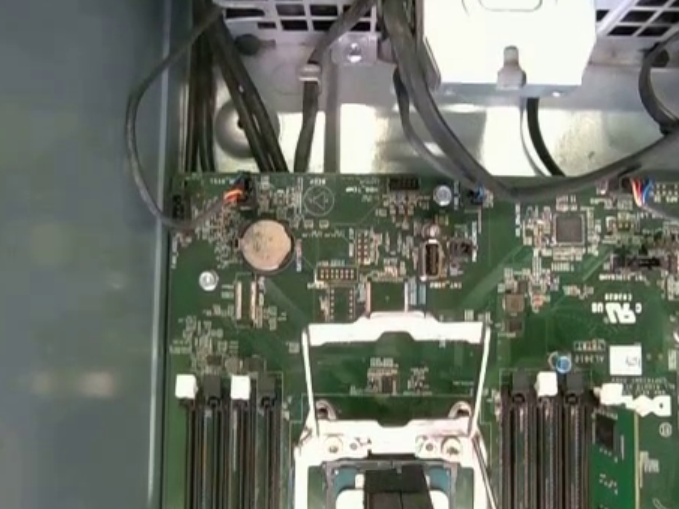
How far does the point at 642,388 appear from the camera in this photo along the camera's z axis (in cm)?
23.3

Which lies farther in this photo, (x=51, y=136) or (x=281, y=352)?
(x=281, y=352)

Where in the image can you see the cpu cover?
[396,328]

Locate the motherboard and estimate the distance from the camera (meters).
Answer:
[576,277], 0.238 meters

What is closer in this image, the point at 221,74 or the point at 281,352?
the point at 281,352

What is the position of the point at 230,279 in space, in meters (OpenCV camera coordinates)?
(-0.044, 0.010, 0.242)

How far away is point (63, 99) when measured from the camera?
16.2 centimetres

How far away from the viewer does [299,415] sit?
23.7 cm

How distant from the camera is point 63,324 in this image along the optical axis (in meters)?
0.164

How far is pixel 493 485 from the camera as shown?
0.231 m

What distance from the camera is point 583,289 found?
237 millimetres

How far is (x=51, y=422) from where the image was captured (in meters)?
0.158

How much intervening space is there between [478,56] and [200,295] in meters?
0.143

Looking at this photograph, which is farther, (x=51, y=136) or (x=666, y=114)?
(x=666, y=114)

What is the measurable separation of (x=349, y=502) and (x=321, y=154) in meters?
0.142

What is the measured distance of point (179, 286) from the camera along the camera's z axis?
0.795 ft

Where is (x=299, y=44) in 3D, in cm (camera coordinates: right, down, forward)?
(-1.8, -9.4, 26.5)

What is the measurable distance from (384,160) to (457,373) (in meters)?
0.094

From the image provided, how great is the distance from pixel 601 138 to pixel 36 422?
0.774ft
